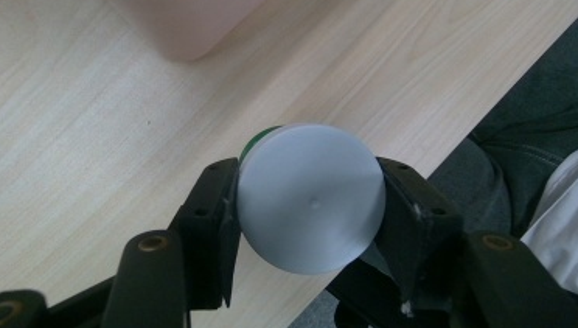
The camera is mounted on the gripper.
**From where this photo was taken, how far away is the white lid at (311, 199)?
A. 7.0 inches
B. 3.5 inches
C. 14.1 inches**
B

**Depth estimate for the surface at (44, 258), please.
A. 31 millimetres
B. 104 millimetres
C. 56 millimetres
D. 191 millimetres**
D

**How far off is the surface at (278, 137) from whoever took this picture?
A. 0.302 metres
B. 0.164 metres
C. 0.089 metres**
C

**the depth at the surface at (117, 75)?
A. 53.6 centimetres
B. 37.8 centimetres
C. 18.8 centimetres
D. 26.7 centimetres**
C

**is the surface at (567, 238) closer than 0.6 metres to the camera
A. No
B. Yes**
B

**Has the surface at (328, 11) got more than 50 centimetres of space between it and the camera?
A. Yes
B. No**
B

